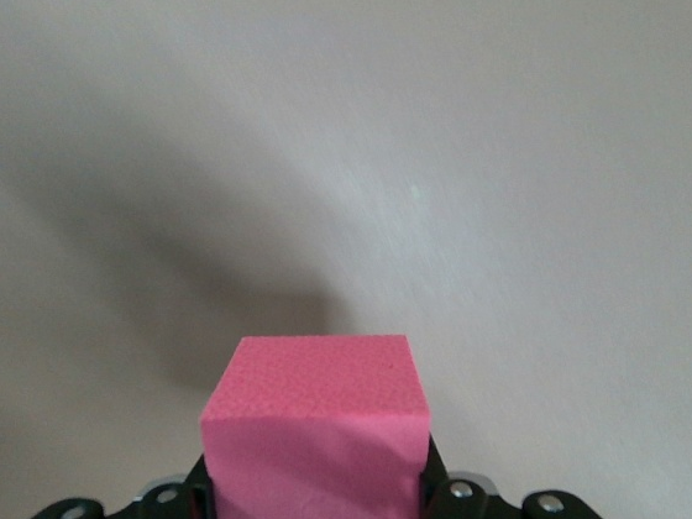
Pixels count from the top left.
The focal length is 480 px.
- Which one is farther, camera-wise: the surface at (330, 504) or the surface at (643, 199)?
a: the surface at (643, 199)
b: the surface at (330, 504)
- a
- Which object lies further away from the lens, the surface at (598, 418) or the surface at (188, 14)?
a: the surface at (188, 14)
b: the surface at (598, 418)
- b
- Is the separation between the surface at (22, 339) and the camera under 10 centimeters?
a: No
b: Yes
- a
- What is the distance between the camera and the surface at (462, 318)?
a: 13.0 centimeters
b: 24.7 centimeters
- b
- Where along the depth axis is the surface at (87, 382), counting from the camera?
a: 88.7 centimeters
b: 45.6 centimeters
c: 23.5 centimeters
- c
